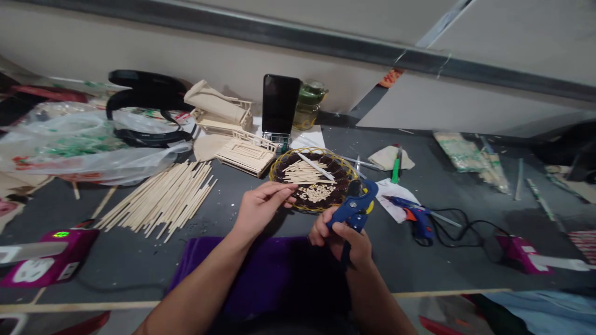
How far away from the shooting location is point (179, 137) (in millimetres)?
362

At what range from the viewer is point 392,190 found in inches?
16.43

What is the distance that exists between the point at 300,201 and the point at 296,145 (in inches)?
8.62

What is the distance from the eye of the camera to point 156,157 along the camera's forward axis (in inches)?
12.73

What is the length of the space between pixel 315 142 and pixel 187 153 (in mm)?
365

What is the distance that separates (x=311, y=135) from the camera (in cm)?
47.8

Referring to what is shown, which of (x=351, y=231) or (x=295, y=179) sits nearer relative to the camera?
(x=351, y=231)

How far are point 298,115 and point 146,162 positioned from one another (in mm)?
390

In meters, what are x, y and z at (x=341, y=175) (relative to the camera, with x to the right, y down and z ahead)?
(0.135, 0.023, 0.393)

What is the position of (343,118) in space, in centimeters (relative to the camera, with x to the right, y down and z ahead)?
(19.9, -25.3, 55.7)

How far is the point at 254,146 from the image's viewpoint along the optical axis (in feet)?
1.20

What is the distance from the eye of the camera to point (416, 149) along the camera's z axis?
20.98 inches

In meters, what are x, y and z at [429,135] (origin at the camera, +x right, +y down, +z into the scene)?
(0.542, -0.175, 0.576)

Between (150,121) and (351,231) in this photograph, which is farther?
(150,121)

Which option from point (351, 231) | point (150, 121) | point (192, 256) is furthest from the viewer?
point (150, 121)

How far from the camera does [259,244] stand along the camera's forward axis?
291mm

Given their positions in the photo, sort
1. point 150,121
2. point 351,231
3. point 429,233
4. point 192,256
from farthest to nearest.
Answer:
point 150,121
point 429,233
point 192,256
point 351,231

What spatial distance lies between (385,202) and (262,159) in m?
0.36

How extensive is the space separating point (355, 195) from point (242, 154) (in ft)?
0.90

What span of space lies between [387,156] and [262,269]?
50.5 centimetres

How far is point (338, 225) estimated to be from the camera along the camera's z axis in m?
0.22

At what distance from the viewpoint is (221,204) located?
0.34m

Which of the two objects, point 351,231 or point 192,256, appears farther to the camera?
point 192,256
